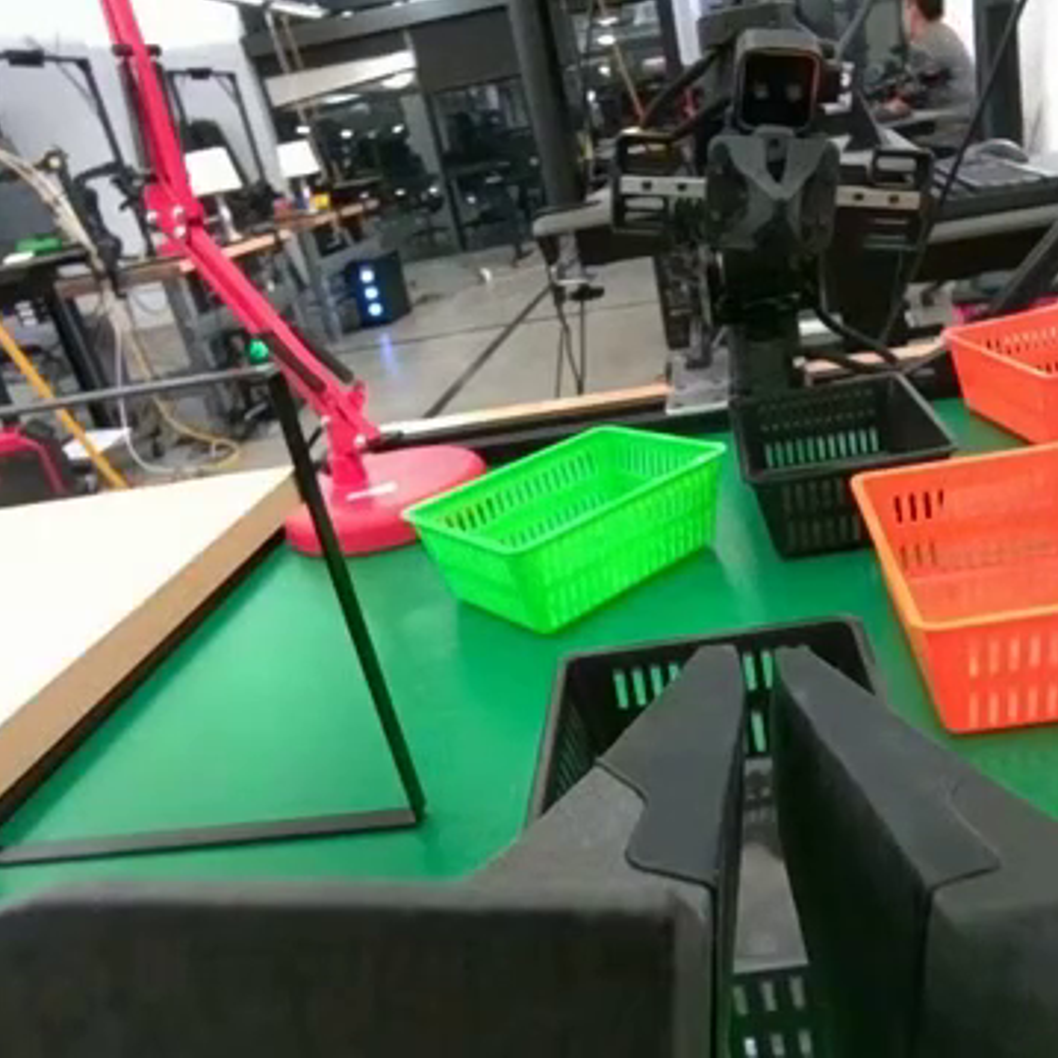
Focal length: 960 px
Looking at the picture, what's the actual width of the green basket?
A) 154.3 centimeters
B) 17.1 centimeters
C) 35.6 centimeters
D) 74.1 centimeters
B
